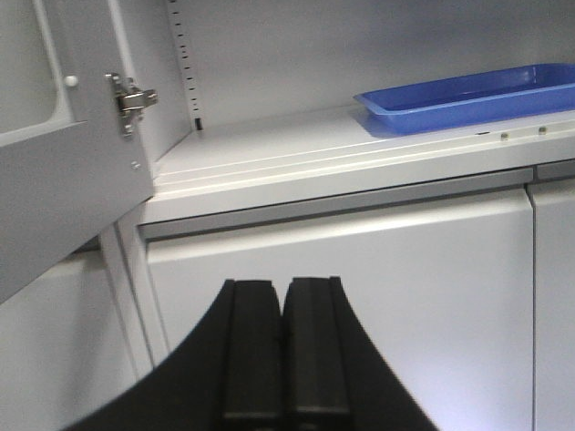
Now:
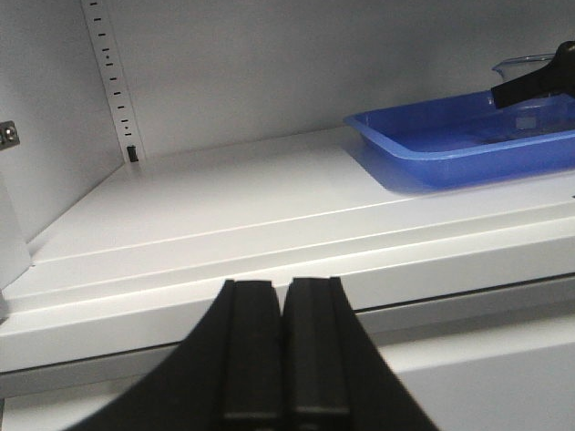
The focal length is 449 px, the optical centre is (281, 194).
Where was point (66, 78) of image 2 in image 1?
[161, 67]
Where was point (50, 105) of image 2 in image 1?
[154, 84]
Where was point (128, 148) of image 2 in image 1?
[196, 120]
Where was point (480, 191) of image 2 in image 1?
[427, 134]
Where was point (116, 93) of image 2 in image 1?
[188, 78]
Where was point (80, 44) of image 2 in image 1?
[166, 42]
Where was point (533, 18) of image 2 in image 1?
[508, 20]
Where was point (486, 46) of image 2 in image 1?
[470, 42]
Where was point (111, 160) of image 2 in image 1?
[184, 128]
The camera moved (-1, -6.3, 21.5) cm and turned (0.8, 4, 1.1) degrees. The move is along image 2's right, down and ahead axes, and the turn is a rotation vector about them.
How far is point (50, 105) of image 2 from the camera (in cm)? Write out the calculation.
In image 1: (154, 84)
Lens distortion: small
With the camera's turn undone = (154, 84) rotated by (-0.8, -4, -1.1) degrees = (118, 91)
Parallax in x = 118 - 50 = 68 px
Pixels from centre = 118 - 281 = -163 px
Depth = (focal length * move right - pixels from centre * move ahead) / parallax = (449 * (-1) - (-163) * 21.5) / 68 = (-449 - (-3504.5)) / 68 = 3055.5 / 68 = 44.9 cm
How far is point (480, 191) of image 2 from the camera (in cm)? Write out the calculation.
In image 1: (427, 134)
Lens distortion: small
With the camera's turn undone = (427, 134) rotated by (-0.8, -4, -1.1) degrees = (392, 139)
Parallax in x = 392 - 480 = -88 px
Pixels from centre = 392 - 281 = 111 px
Depth = (focal length * move right - pixels from centre * move ahead) / parallax = (449 * (-1) - 111 * 21.5) / (-88) = (-449 - 2386.5) / (-88) = -2835.5 / (-88) = 32.2 cm
